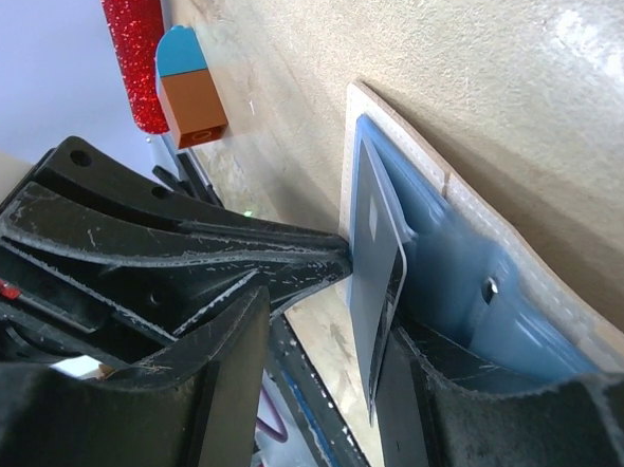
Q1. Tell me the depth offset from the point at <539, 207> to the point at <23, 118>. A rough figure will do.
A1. Roughly 16 inches.

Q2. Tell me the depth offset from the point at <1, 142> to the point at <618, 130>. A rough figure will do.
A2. Roughly -17 inches.

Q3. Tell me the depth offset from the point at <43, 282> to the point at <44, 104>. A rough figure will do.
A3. Roughly 14 inches.

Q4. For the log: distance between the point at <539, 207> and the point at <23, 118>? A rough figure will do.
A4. Somewhere around 23 inches.

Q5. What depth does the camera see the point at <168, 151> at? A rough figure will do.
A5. It's about 19 inches away.

